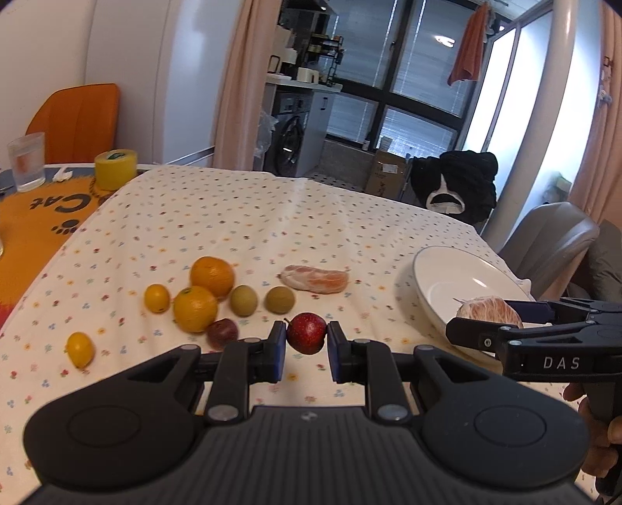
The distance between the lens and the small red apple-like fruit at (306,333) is 14 cm.
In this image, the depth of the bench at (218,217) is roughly 39 cm.
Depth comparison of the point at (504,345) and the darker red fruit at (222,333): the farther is the darker red fruit at (222,333).
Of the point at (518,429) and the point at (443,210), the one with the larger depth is the point at (443,210).
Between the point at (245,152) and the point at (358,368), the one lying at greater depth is the point at (245,152).
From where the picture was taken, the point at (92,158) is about 74 cm away.
